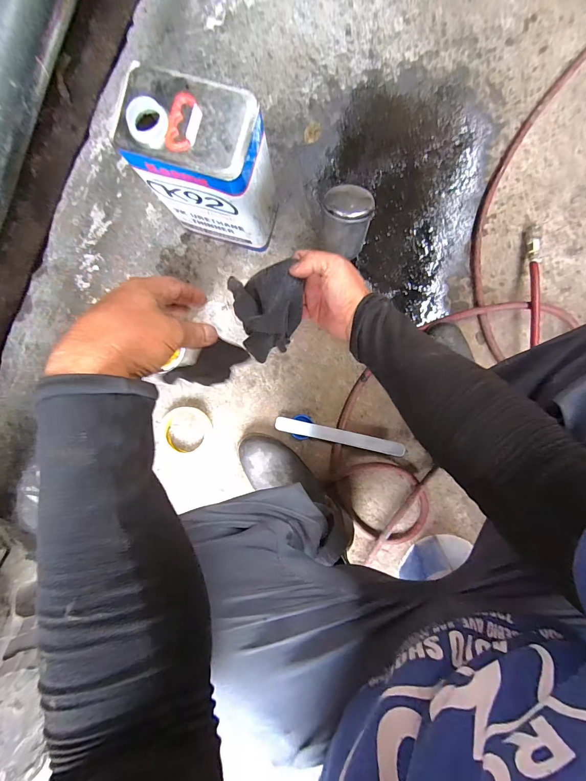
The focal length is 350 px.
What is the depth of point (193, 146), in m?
0.480
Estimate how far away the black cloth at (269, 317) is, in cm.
43.3
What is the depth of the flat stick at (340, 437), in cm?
67.1
